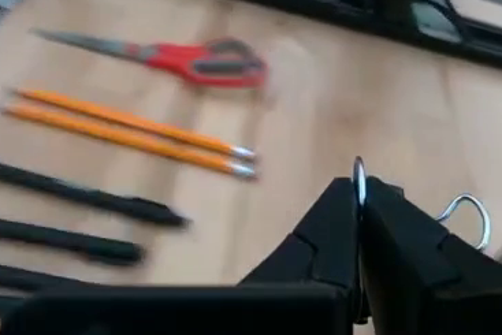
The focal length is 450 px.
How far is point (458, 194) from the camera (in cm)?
36.6
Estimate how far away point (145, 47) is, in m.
0.38
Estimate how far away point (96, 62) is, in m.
0.36
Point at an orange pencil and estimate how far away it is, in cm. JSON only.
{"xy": [23, 111], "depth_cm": 30.1}
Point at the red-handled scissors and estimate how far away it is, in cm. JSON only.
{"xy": [220, 63], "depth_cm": 37.7}
